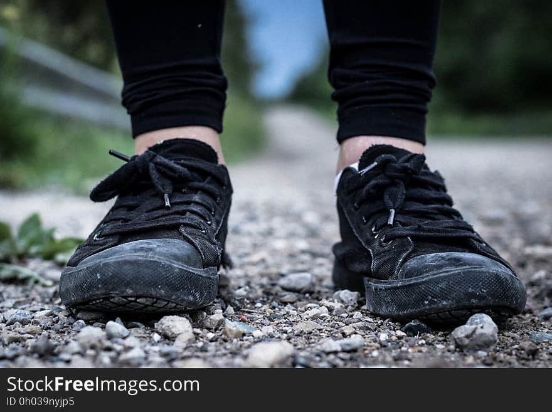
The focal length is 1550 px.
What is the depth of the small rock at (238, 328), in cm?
102.2
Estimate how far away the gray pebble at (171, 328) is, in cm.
101.1
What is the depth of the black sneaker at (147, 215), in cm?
105.4
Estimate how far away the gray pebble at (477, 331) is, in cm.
100.4
